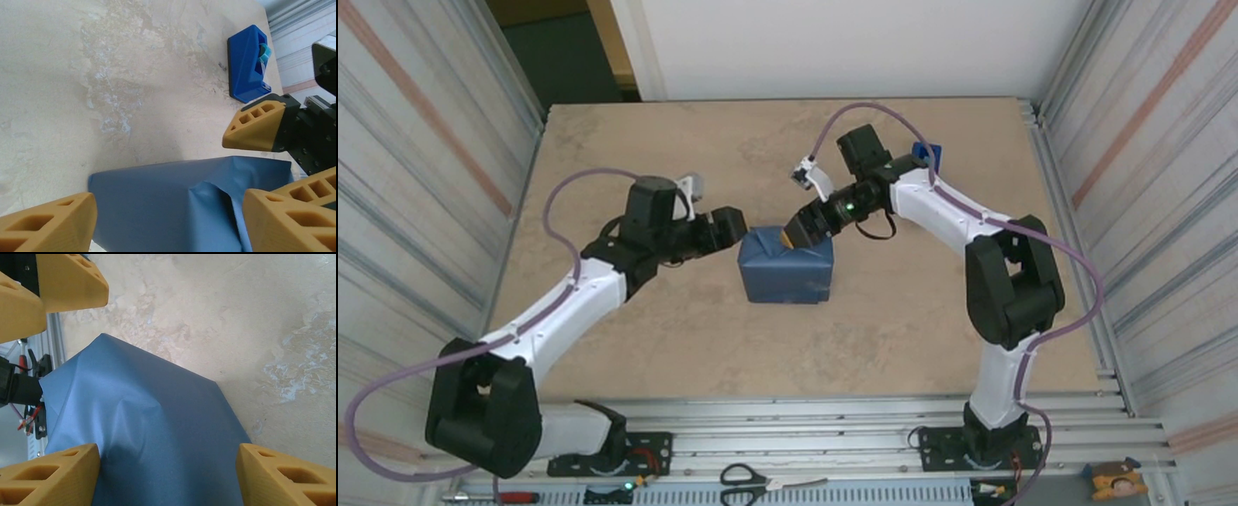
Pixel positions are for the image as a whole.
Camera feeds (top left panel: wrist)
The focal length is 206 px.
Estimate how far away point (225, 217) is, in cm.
12.0
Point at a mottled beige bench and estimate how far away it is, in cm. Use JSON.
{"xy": [79, 79], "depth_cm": 23.9}
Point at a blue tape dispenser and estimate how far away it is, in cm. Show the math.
Location: (249, 66)
Opposite edges: (228, 64), (267, 63)
Size in the image = √((267 − 228)² + (64 − 63)²) = 39 px
True size ≈ 8.2 cm
Distance from the camera = focal length × true size ÷ size in the image = 206 × 8.2 ÷ 39 = 43.3 cm
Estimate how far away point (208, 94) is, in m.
0.393
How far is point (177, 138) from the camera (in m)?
0.321
